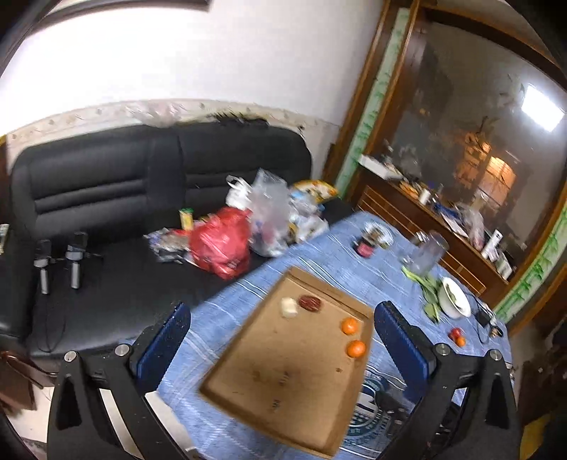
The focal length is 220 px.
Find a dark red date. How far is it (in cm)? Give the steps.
Position in the image: (309, 302)
Edges: (298, 298), (321, 307)
Apparent span = √((321 - 298)² + (307 - 298)²) = 25 px
Physical span ≈ 4.7 cm
Distance = focal length × physical span / apparent span = 220 × 4.7 / 25 = 41.4 cm
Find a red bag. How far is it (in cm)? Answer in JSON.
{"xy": [220, 243], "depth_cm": 74.8}
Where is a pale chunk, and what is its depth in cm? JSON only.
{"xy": [288, 307], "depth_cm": 36.1}
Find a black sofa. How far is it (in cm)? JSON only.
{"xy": [106, 183], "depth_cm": 69.7}
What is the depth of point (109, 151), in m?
0.665
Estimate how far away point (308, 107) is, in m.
1.388
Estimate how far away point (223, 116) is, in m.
1.062
